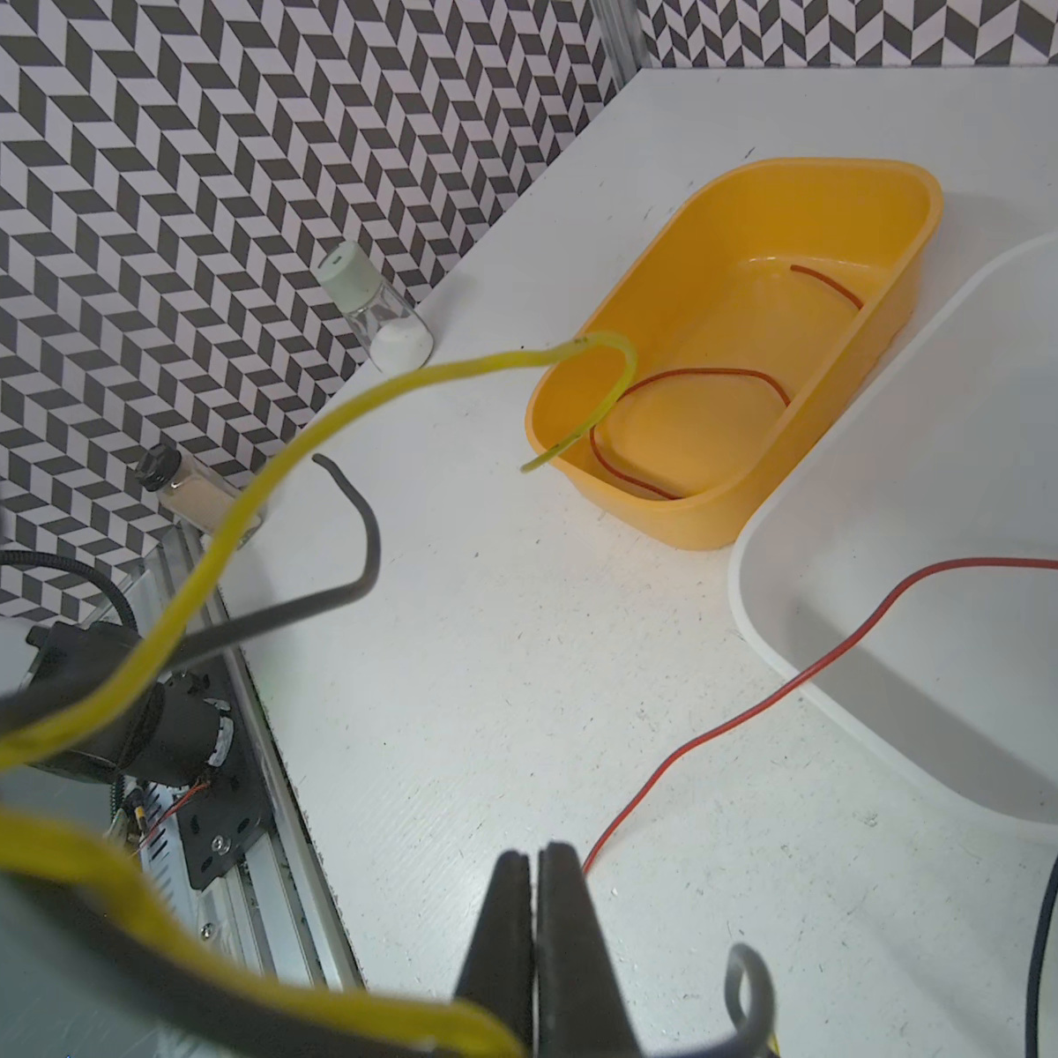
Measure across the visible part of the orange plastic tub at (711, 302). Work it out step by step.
Actual size: about 26.6 cm
Opposite edges: (600, 506), (883, 160)
Size in the image = sqrt((883 - 600)^2 + (506 - 160)^2) = 447 px
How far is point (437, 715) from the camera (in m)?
0.40
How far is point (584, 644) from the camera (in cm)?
38.0
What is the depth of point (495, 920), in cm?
7.6
